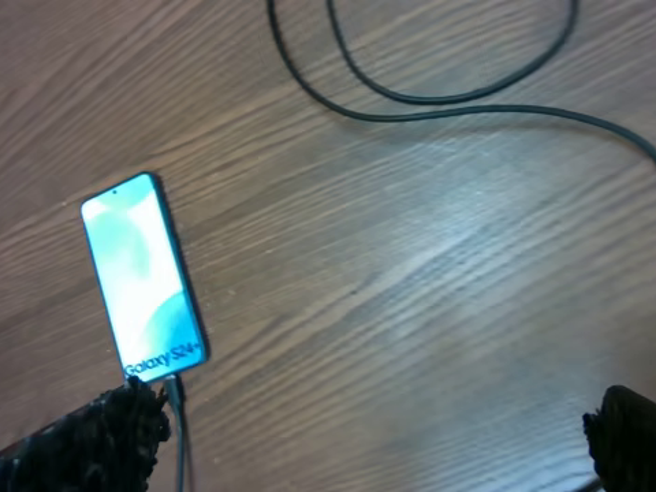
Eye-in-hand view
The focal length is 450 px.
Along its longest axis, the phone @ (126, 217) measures six inches.
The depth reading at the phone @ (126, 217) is fourteen inches.
